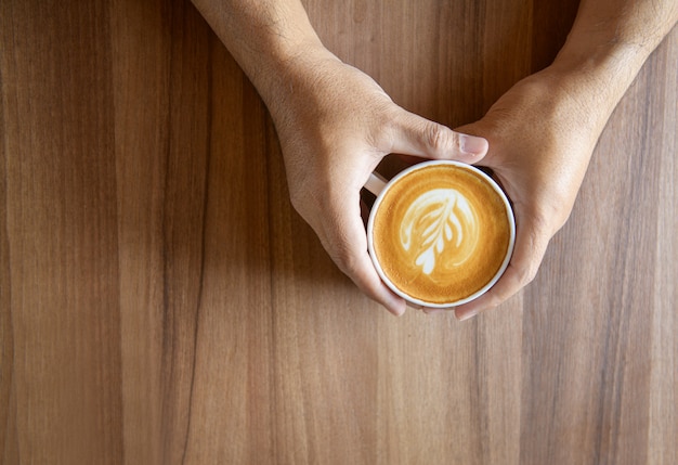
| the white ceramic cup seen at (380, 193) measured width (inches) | 3.6 |
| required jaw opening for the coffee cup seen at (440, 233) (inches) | 3.6 |
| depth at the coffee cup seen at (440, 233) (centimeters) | 50.9 |
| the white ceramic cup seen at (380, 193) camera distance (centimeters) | 50.7 |
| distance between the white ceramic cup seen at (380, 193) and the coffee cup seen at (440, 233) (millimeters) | 44 |
